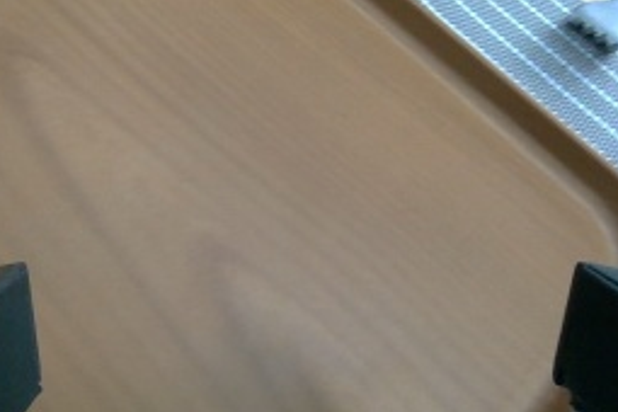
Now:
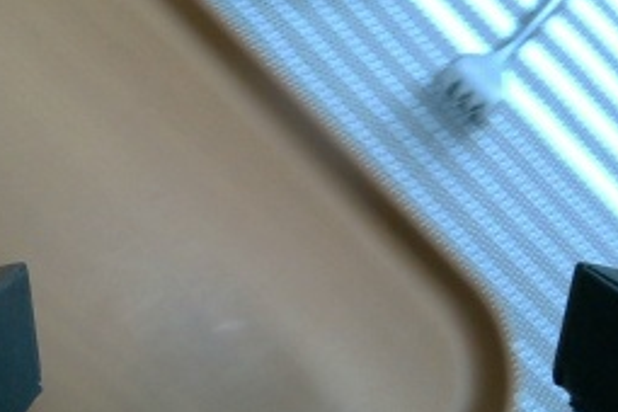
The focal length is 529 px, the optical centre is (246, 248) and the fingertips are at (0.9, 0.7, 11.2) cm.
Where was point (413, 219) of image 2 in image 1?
[556, 128]
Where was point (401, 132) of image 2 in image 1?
[533, 68]
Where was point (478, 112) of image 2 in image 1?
[604, 48]
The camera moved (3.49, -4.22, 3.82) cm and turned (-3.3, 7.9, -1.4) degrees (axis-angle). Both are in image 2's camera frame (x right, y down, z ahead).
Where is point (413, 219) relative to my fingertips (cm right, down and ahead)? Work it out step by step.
Same point in image 1: (556, 128)
Lens distortion: small
Corrected for the turn = (556, 128) rotated by (3.3, -7.9, 1.4) degrees = (471, 111)
Disparity in y = 111 - 219 = -108 px
Pixels from centre = 111 - 248 = -137 px
Depth = (focal length × move down - pixels from centre × move ahead) / disparity = (529 × (-4.22) - (-137) × 3.82) / (-108) = (-2232.38 - (-523.34)) / (-108) = -1709.04 / (-108) = 15.8 cm
Right of the camera = (x - centre x) × depth / focal length = (413 - 246) × 15.8 / 529 = 5.0 cm
Down from the camera = (y - centre y) × depth / focal length = (219 - 248) × 15.8 / 529 = -0.9 cm
From the fingertips = (right, down, depth) - fingertips = (5.0, -0.9, 15.8) - (0.9, 0.7, 11.2) = (4.1, -1.6, 4.6) cm
Between the fingers? no
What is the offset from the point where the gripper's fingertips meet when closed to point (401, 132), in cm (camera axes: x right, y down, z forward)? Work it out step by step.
Same point in image 1: (533, 68)
Lens distortion: small
Corrected for the turn = (533, 68) rotated by (3.3, -7.9, 1.4) degrees = (454, 52)
Disparity in y = 52 - 132 = -80 px
Pixels from centre = 52 - 248 = -196 px
Depth = (focal length × move down - pixels from centre × move ahead) / disparity = (529 × (-4.22) - (-196) × 3.82) / (-80) = (-2232.38 - (-748.72)) / (-80) = -1483.66 / (-80) = 18.5 cm
Right of the camera = (x - centre x) × depth / focal length = (401 - 246) × 18.5 / 529 = 5.4 cm
Down from the camera = (y - centre y) × depth / focal length = (132 - 248) × 18.5 / 529 = -4.1 cm
From the fingertips = (right, down, depth) - fingertips = (5.4, -4.1, 18.5) - (0.9, 0.7, 11.2) = (4.5, -4.8, 7.3) cm
Between the fingers? no
